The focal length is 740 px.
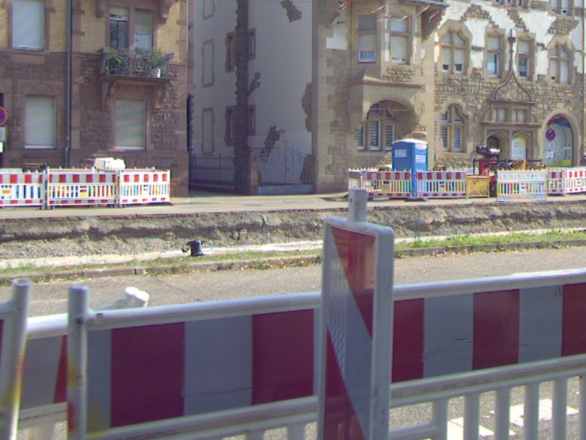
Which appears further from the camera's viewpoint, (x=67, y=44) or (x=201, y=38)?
(x=201, y=38)

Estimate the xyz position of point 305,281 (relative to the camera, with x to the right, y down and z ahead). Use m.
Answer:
(0.14, 0.62, 7.98)

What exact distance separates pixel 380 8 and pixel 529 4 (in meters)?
11.0

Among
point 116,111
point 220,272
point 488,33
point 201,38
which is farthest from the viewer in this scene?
point 201,38

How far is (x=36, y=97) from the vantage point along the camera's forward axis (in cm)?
2652

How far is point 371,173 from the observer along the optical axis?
91.0 ft

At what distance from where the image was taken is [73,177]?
22.0 m

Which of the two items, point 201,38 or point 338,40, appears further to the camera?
point 201,38

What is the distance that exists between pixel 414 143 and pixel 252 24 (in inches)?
494

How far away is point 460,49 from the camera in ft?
120

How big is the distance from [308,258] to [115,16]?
2085 centimetres

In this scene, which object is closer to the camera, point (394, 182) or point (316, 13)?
point (394, 182)

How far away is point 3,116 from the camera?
23503mm

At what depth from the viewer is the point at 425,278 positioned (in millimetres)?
8258

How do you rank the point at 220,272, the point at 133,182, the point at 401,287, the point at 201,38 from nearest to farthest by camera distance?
the point at 401,287 < the point at 220,272 < the point at 133,182 < the point at 201,38

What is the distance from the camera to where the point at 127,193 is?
914 inches

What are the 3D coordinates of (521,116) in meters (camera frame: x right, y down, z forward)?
(12.10, -5.25, 38.63)

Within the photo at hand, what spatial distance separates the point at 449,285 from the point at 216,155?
1291 inches

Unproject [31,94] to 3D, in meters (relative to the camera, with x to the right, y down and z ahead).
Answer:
(-9.41, -4.32, 26.41)

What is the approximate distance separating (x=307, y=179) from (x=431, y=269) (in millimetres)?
23508

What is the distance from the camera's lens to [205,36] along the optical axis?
40447mm

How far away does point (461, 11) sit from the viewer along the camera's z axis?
36.1 metres

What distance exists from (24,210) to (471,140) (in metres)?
24.6
